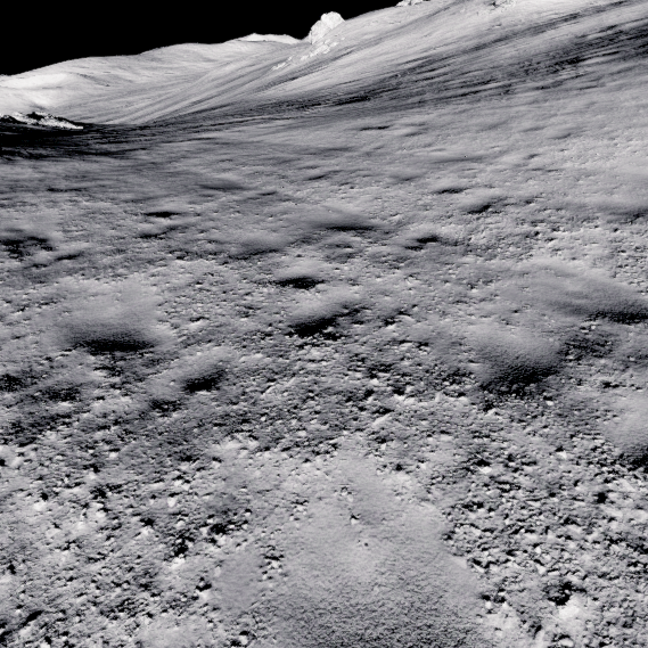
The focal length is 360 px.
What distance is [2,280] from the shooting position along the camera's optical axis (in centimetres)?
545

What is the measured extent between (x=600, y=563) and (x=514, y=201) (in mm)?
5837

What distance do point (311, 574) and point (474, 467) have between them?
4.53 ft

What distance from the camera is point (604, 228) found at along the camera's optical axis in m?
5.34

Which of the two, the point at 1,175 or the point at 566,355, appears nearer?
the point at 566,355

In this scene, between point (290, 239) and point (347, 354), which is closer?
point (347, 354)

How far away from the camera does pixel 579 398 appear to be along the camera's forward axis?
3.19m

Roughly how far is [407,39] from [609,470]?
147 feet

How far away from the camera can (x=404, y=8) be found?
47551 millimetres

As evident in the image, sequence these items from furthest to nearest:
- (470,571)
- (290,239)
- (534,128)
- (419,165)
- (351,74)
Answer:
(351,74) → (534,128) → (419,165) → (290,239) → (470,571)

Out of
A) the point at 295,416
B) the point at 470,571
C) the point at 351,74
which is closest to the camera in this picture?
the point at 470,571

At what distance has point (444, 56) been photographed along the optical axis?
26.9 meters

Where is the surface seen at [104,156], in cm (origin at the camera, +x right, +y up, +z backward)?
(-792, 606, -1319)

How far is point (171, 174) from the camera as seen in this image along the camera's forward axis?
10.3 meters

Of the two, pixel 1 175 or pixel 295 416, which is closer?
pixel 295 416

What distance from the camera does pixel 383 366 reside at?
367 cm

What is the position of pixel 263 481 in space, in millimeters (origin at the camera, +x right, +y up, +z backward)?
(-456, -1193, -2804)

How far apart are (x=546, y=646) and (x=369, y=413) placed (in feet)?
5.75

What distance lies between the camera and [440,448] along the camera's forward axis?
9.53 ft

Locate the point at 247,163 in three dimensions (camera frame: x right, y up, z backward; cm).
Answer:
(-224, 475, -1071)

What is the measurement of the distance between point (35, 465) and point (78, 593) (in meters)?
1.22

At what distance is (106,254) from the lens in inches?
237

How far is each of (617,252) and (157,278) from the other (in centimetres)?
646
